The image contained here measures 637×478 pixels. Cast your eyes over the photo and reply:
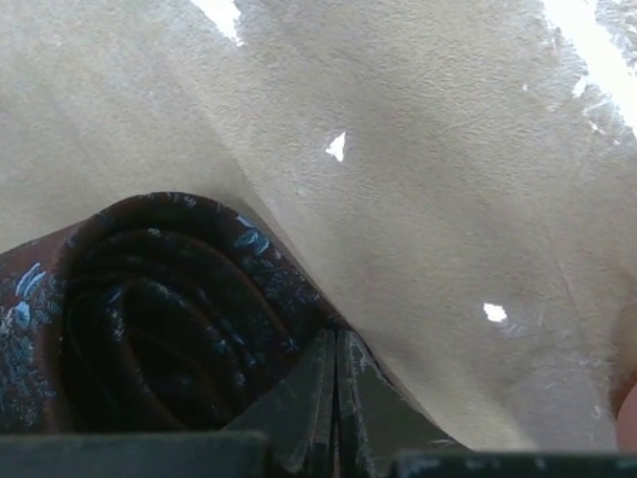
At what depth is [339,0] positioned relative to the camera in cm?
11.6

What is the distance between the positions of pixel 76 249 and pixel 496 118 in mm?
89

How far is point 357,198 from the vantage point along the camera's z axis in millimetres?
133

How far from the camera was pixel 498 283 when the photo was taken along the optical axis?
0.441 feet

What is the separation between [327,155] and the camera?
130mm

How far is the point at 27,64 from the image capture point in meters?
0.137

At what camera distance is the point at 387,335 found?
147 millimetres

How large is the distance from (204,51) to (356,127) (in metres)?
0.037

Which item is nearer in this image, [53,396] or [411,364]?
[53,396]

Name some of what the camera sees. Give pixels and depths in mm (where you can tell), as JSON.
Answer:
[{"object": "coiled tie", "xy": [117, 325]}, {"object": "counter", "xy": [444, 133], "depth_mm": 122}]

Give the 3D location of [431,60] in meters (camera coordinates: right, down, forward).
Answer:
(0.023, -0.037, 0.117)

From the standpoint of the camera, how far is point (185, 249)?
133 millimetres

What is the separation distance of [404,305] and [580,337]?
4.5 cm

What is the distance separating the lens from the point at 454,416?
154 millimetres

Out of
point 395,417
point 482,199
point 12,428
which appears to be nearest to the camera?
point 395,417

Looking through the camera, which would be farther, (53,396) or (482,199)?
(482,199)

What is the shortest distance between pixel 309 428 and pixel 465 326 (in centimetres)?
7.4

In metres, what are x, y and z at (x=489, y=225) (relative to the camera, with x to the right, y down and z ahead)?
(0.040, -0.003, 0.129)
